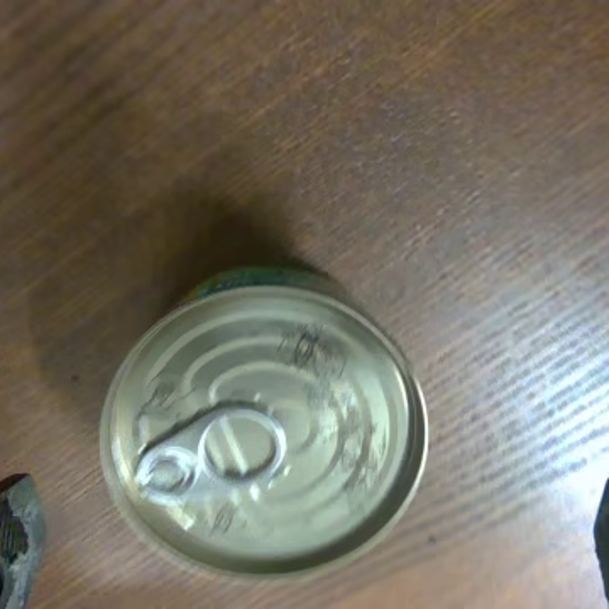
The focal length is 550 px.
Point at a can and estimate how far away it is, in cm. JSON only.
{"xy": [263, 428], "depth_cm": 12.9}
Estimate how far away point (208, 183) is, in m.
0.145
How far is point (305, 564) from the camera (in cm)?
13.7
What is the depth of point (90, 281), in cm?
14.8
